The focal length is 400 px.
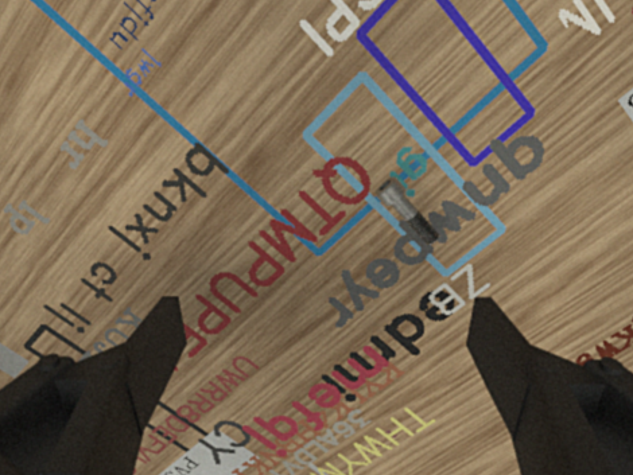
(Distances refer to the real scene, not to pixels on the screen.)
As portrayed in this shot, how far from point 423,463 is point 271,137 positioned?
231 mm

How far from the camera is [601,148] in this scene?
0.183 metres

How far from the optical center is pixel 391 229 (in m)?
0.201

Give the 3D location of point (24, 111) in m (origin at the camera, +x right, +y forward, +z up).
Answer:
(-0.133, 0.183, 0.058)

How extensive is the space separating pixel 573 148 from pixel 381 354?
14.3cm

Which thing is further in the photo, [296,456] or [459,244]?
[296,456]

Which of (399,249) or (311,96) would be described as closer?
(311,96)

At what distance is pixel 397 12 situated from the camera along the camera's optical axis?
164 millimetres

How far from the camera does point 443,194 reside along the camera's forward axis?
0.635 feet

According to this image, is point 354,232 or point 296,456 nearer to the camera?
point 354,232

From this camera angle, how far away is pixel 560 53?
0.169 meters

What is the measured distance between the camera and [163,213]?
0.660 feet

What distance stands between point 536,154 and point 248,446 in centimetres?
24.2

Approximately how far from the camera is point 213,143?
0.613ft

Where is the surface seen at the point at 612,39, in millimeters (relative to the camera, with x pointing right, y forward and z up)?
(122, 166, 82)

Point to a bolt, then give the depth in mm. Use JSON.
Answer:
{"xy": [406, 209], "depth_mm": 186}

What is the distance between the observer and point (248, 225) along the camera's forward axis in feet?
0.664

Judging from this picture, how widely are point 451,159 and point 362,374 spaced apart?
5.25 inches
